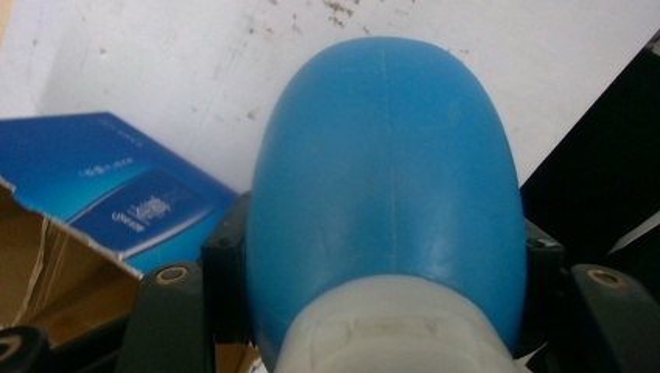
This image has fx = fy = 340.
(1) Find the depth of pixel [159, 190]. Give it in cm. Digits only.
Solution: 27.9
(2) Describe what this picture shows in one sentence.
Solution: A smooth blue container with a whitish cap is held between black gripper parts above a pale, speckled surface, with a torn cardboard box printed in blue on the left.
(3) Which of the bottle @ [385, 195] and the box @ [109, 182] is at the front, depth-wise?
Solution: bottle
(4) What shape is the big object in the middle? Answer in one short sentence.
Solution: It is a rounded oval, a bit like an egg.
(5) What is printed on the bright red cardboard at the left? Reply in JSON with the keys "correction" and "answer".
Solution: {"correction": "The cardboard at the left is blue, not red.", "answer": "It has pale lettering and a darker blue panel with a light logo."}
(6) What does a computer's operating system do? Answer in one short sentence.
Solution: It manages the hardware and lets other programs run.
